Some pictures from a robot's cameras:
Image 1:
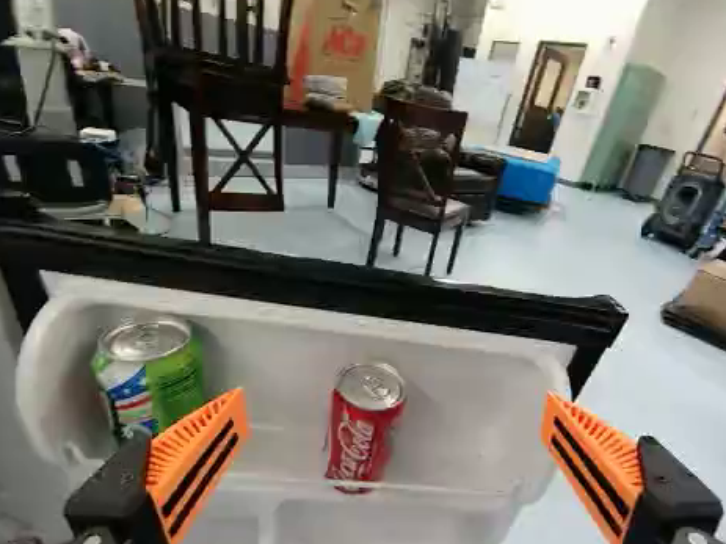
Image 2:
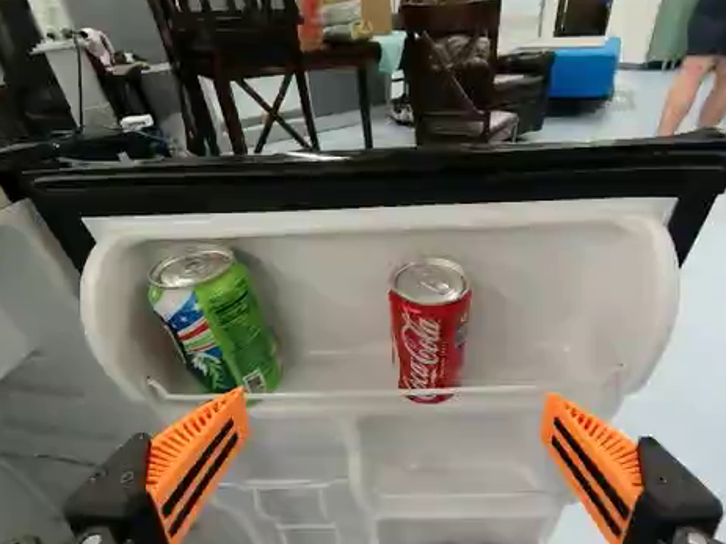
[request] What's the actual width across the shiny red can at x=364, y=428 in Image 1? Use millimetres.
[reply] 47 millimeters
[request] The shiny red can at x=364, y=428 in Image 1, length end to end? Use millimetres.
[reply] 93 millimeters
